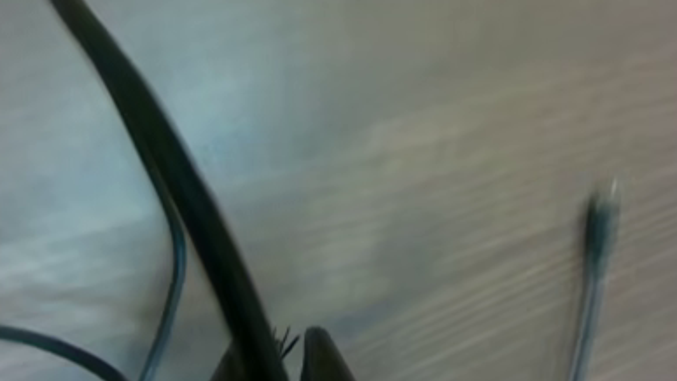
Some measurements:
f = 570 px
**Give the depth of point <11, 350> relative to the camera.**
222 millimeters

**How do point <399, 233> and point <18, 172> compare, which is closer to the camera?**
point <18, 172>

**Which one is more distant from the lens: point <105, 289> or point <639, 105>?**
point <639, 105>

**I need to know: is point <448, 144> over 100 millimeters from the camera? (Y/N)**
Y

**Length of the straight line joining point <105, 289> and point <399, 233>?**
129 millimeters

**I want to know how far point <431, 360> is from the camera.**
264 millimeters

